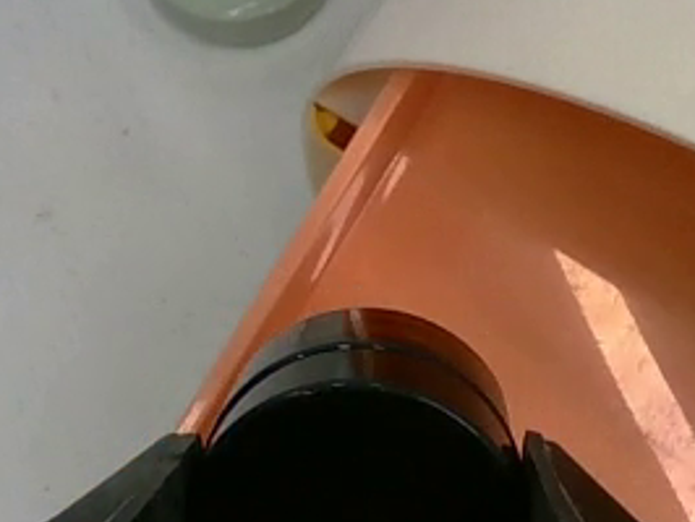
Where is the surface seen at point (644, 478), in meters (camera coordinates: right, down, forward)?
(0.062, 0.045, 0.207)

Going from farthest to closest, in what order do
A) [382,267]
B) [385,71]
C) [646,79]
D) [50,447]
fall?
[50,447]
[382,267]
[385,71]
[646,79]

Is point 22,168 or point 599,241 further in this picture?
point 22,168

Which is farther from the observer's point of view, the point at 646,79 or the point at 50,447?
the point at 50,447

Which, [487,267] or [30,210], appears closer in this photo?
[487,267]

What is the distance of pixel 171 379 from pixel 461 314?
0.203 meters

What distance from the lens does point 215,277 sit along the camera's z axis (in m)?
0.398

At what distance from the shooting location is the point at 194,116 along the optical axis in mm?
413

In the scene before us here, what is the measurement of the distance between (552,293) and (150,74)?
0.251m

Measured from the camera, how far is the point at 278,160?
407mm

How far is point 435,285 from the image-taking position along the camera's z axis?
0.700ft

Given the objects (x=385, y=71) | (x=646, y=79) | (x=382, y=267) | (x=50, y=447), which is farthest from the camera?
(x=50, y=447)

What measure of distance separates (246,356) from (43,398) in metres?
0.227

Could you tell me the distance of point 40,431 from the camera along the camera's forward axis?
0.389 metres

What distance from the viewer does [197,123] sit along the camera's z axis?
41.2 centimetres

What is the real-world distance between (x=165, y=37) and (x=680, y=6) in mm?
296

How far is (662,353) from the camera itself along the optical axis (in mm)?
209

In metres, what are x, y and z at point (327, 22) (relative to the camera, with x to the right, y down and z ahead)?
(-0.007, -0.095, 0.419)

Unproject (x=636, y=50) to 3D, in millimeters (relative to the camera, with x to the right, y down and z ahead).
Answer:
(43, -31, 152)

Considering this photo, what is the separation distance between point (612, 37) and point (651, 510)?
0.335 ft

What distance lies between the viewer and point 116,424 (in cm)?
38.8

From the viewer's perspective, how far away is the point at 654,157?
0.690 ft

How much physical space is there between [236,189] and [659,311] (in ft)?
0.743
